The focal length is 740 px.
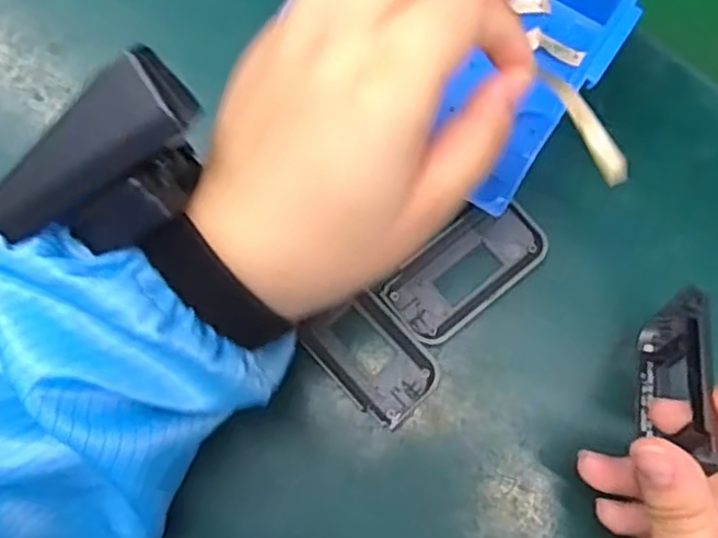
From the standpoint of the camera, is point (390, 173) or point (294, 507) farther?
point (294, 507)

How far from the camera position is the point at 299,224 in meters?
0.228

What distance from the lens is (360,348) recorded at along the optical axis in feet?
1.096

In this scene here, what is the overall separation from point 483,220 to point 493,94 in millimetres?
100

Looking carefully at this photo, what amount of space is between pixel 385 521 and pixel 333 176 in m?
0.170

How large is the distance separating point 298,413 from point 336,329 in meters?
0.041

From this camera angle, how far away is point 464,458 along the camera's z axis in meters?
0.323

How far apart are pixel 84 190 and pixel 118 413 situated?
0.076 meters

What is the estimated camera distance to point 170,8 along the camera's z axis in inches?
14.89

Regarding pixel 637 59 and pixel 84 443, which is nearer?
pixel 84 443

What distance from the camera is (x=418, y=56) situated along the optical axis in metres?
0.219

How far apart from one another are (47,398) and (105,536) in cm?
9.4

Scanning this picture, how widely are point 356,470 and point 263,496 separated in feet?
0.136

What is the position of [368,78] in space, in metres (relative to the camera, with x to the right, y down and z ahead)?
(0.003, -0.055, 0.214)

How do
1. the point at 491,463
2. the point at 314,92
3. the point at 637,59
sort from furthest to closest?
the point at 637,59, the point at 491,463, the point at 314,92

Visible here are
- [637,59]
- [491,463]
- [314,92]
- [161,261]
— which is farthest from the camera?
[637,59]

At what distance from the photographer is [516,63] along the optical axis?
0.247m

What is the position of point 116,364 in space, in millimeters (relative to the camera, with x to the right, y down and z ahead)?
(-79, 31, 248)

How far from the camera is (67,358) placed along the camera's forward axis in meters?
0.241

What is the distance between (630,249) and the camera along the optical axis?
344 mm

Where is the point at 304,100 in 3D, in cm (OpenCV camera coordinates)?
(-1.6, -5.1, 22.4)

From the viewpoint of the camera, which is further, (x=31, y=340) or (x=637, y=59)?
(x=637, y=59)

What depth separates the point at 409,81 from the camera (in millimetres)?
219
